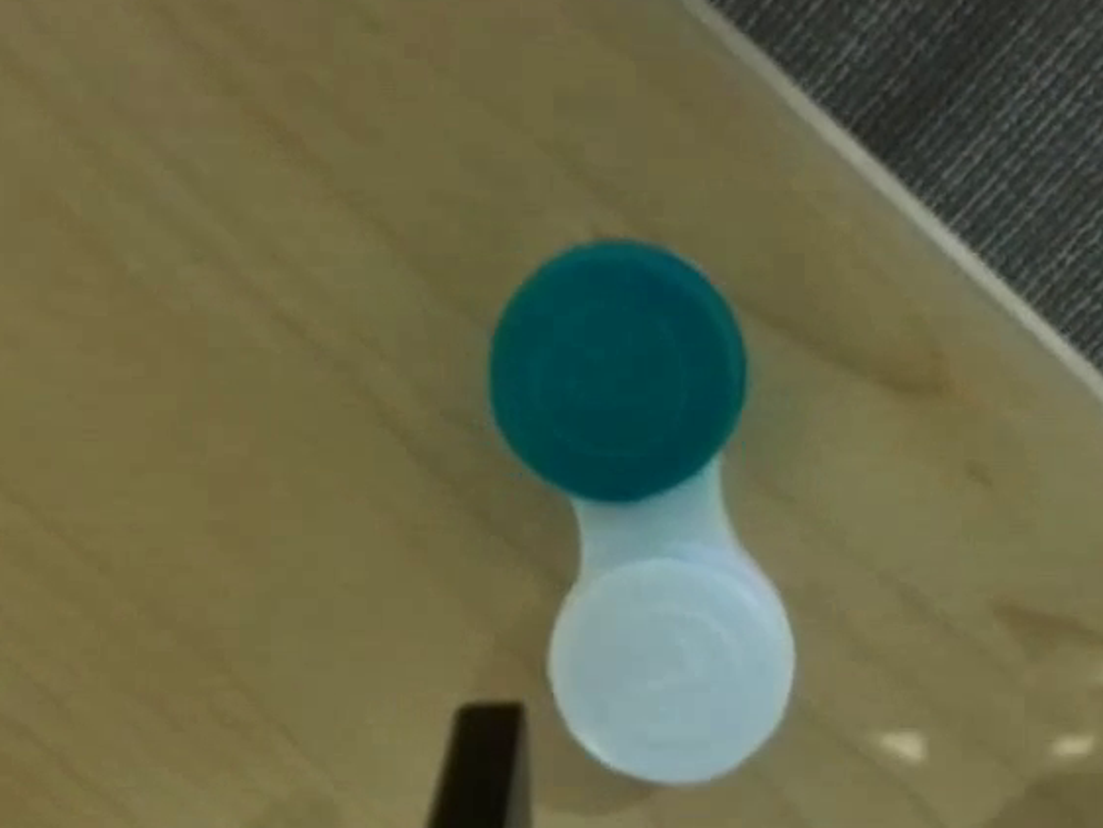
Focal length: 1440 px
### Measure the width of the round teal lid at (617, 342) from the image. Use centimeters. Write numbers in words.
three centimetres

